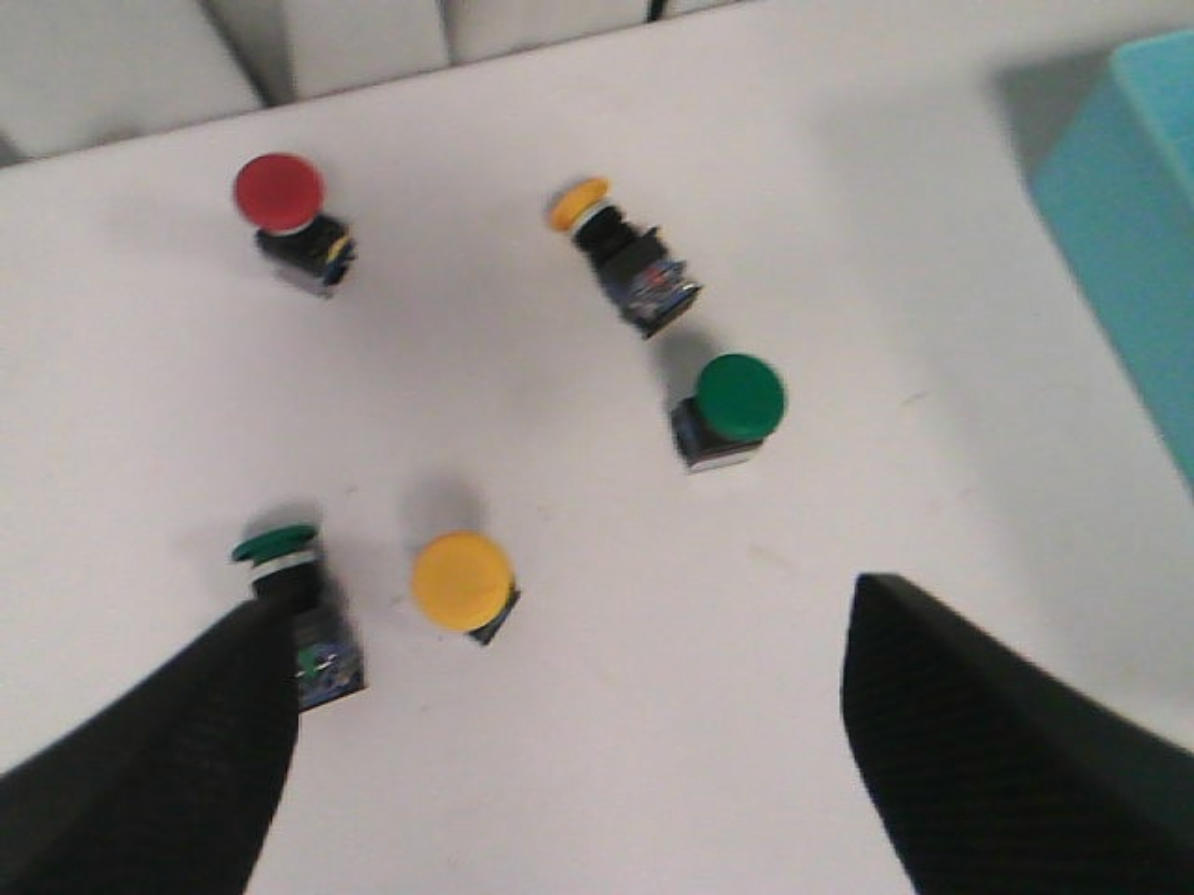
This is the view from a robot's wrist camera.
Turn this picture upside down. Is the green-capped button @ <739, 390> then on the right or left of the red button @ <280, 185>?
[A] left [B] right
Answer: [A] left
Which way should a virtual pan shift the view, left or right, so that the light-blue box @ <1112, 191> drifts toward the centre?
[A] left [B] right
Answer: [B] right
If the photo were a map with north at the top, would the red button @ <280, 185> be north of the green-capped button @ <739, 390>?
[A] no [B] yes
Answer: [B] yes
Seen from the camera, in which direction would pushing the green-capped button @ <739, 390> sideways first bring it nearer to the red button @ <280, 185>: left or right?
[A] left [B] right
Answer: [A] left
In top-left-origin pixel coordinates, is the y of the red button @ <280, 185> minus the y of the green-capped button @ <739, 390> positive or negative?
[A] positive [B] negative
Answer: [B] negative
